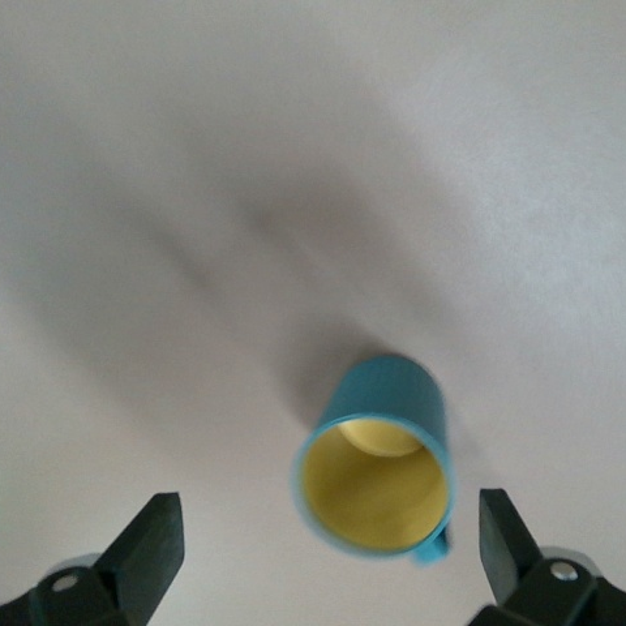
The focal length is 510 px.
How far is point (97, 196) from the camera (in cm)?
33.0
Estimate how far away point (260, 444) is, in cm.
36.1
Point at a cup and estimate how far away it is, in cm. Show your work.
Position in the image: (374, 476)
Edge pixels: (366, 554), (386, 354)
Span in the image = sqrt((386 - 366)**2 + (554 - 354)**2) = 201 px
True span ~ 11.6 cm
Depth = focal length * true span / span in the image = 510 * 11.6 / 201 = 29.4 cm
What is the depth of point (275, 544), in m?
0.38
